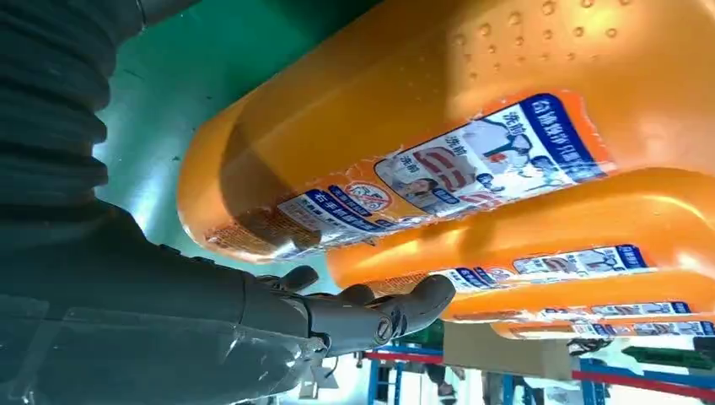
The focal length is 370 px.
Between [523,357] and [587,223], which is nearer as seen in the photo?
[587,223]

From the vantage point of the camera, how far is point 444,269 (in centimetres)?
20.2

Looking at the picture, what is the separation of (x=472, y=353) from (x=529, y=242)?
0.706 meters

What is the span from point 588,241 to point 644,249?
0.020m

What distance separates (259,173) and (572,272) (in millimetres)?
153

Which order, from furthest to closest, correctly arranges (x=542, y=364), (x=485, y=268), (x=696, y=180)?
(x=542, y=364), (x=485, y=268), (x=696, y=180)

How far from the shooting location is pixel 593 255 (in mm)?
160

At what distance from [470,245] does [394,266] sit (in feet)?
0.168

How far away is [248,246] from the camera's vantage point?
17.0cm

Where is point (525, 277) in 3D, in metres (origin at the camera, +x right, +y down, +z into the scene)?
(0.087, 0.037, 0.189)

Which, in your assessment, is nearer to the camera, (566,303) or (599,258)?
(599,258)

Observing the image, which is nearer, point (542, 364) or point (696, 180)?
point (696, 180)

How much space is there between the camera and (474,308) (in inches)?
11.85

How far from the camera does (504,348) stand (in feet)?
2.477

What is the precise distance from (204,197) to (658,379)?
242.6 cm

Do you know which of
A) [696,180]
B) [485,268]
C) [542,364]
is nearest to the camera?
[696,180]

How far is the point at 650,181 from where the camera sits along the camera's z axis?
0.136 m

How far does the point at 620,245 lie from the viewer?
0.150 metres

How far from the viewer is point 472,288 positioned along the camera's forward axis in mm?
213

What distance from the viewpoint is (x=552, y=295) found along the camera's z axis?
0.842 ft

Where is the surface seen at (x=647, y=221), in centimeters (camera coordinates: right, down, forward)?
(11.2, 0.6, 13.9)

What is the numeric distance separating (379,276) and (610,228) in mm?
126

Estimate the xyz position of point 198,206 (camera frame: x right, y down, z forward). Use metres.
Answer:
(-0.072, 0.001, 0.164)
